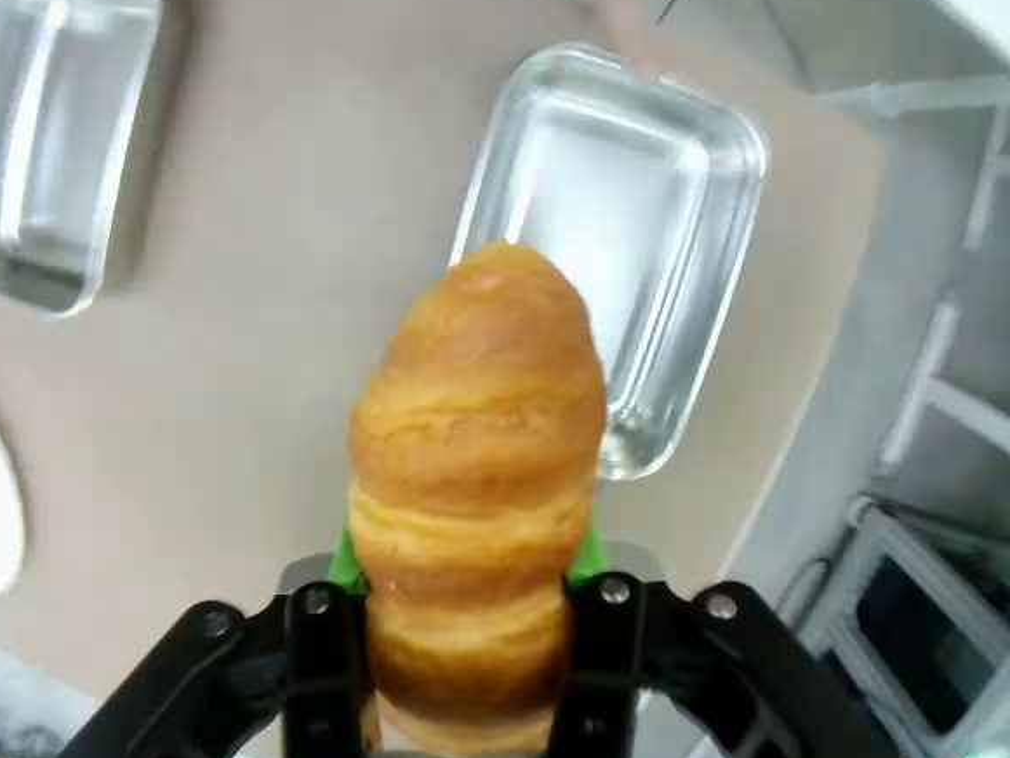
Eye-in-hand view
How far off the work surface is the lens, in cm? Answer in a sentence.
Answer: The camera is at 33.0 centimetres.
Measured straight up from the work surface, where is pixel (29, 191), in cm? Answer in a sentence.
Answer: It's 0.0 centimetres up.
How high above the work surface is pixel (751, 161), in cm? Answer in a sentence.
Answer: It's 4.7 centimetres up.
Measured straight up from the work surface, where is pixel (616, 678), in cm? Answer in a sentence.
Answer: Its height is 26.3 centimetres.
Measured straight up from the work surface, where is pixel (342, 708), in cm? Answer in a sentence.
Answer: It's 26.8 centimetres up.
